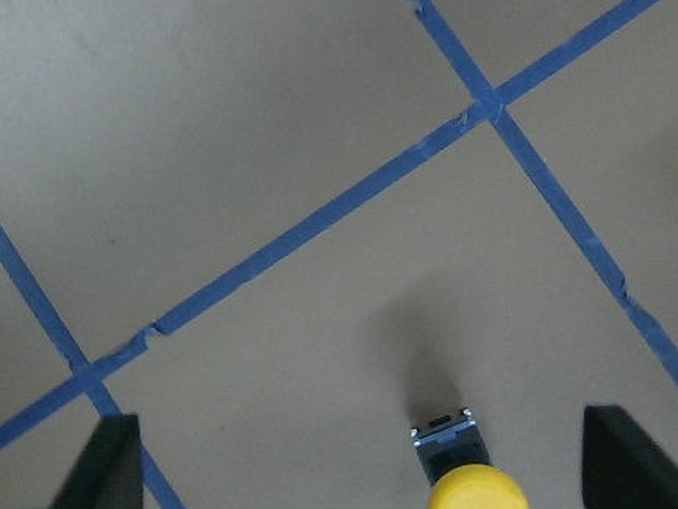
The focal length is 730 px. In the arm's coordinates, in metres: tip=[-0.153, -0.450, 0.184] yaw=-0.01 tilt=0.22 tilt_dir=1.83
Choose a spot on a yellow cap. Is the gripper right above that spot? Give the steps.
Yellow cap: pixel (478, 505)
Where the gripper would land: (354, 323)
Offset right in the picture: about 0.046 m
Offset up in the picture: about -0.062 m
Picture right, in the arm's axes = (cos(yaw), sin(yaw)) = (cos(-0.01), sin(-0.01)) = (1.000, -0.010)
Picture up, in the arm's axes = (-sin(yaw), cos(yaw)) = (0.010, 1.000)
Move = offset right * picture right + offset up * picture up = 0.046 * (1.000, -0.010) + (-0.062) * (0.010, 1.000) = (0.045, -0.062) m
Goal = tip + move = (-0.153, -0.450) + (0.045, -0.062) = (-0.108, -0.512) m
Distance to move = sqrt(0.045^2 + (-0.062)^2) = 0.077 m
Lined up (within 0.02 m)? 0.077 >= 0.02, so no
